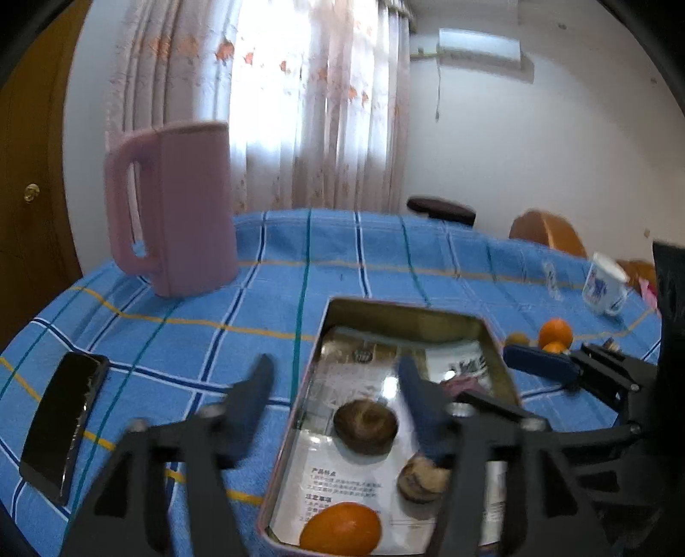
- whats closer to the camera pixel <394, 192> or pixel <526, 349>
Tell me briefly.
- Of pixel <394, 192> and pixel <526, 349>, the camera is closer to pixel <526, 349>.
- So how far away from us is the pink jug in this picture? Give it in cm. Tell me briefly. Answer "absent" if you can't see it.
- Looking through the camera, the pink jug is about 24.8 cm away.
